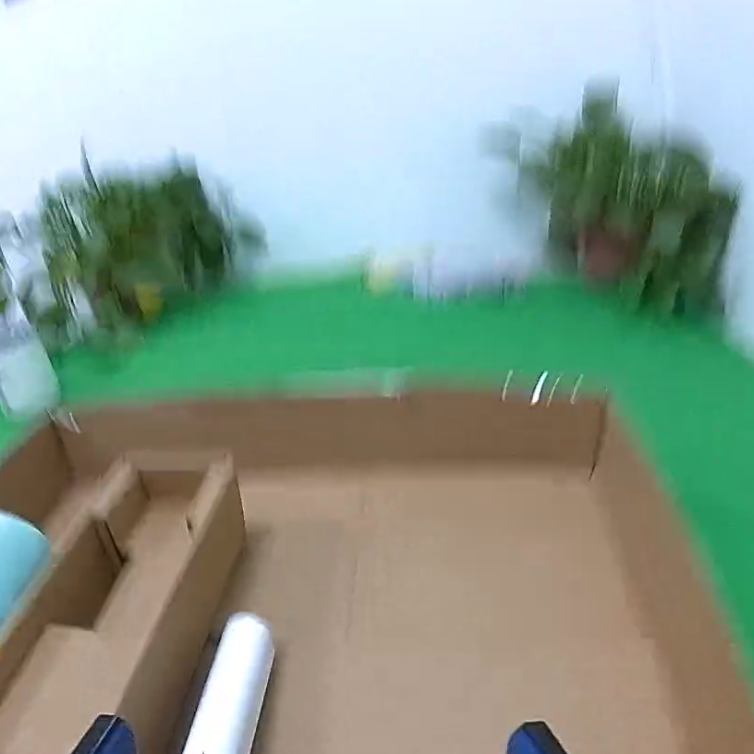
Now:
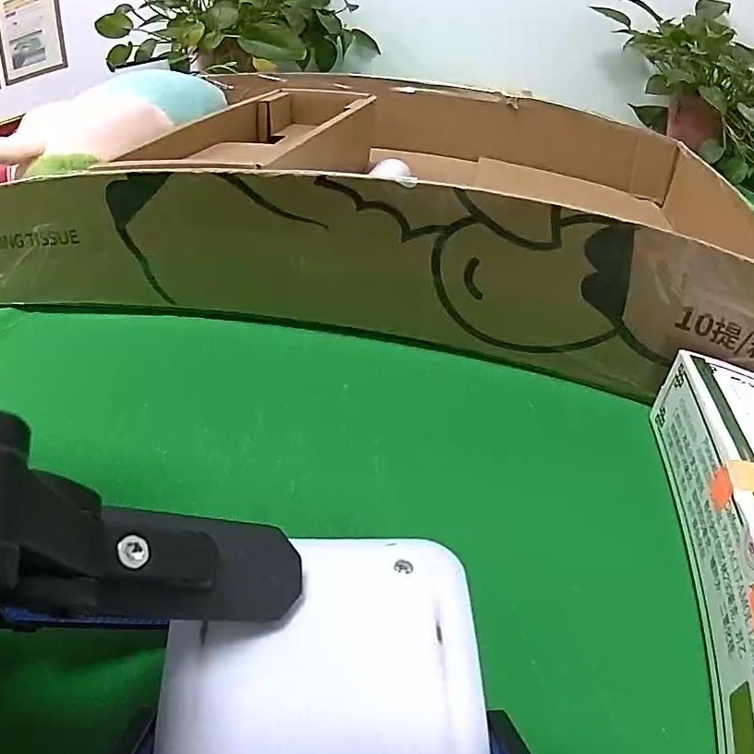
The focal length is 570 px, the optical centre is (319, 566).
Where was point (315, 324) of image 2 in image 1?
out of view
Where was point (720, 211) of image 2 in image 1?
[663, 540]
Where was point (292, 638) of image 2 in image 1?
out of view
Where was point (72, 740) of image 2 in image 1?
out of view
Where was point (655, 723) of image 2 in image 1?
out of view
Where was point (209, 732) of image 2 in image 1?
out of view
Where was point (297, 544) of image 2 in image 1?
out of view
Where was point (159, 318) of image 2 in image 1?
out of view
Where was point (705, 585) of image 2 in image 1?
out of view
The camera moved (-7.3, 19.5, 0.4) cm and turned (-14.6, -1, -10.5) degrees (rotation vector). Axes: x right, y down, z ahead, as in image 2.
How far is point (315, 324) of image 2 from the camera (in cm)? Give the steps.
Same point in image 1: out of view, so can't triangulate
Estimated depth ≈ 22.7 cm
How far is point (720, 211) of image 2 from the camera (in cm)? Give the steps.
Same point in image 1: (663, 540)
Lens distortion: too large to triangulate
Estimated depth ≈ 25.6 cm
